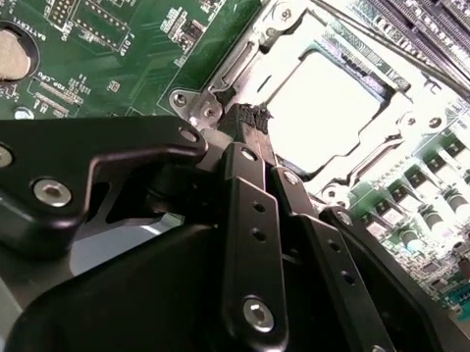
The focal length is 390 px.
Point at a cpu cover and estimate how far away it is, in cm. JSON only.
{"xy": [320, 44], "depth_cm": 14.3}
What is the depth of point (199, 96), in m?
0.161
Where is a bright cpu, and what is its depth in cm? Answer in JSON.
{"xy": [320, 103], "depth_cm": 15.5}
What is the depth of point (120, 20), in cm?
14.5
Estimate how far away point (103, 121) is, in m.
0.101
